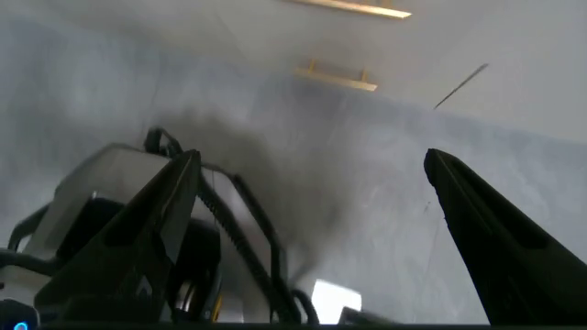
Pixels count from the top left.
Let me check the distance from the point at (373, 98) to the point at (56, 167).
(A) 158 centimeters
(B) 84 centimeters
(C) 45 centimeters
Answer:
B
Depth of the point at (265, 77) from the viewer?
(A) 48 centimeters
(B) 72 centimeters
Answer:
B
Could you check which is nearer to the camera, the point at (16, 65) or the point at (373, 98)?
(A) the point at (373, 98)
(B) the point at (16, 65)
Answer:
A
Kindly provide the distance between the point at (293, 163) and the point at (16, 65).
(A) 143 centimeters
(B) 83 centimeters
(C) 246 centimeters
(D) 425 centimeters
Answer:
B
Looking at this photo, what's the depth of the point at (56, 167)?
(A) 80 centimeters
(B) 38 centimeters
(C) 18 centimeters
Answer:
A
